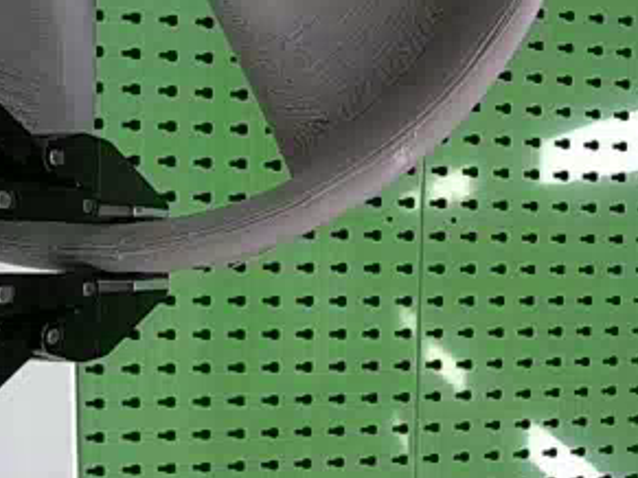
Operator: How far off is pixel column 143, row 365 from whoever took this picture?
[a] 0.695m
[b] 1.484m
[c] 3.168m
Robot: [a] 0.695m
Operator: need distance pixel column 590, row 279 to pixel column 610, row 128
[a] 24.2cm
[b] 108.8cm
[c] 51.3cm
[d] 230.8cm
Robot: [a] 24.2cm
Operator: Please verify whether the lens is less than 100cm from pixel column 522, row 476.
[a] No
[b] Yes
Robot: [b] Yes
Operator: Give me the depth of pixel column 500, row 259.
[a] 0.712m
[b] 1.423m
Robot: [a] 0.712m
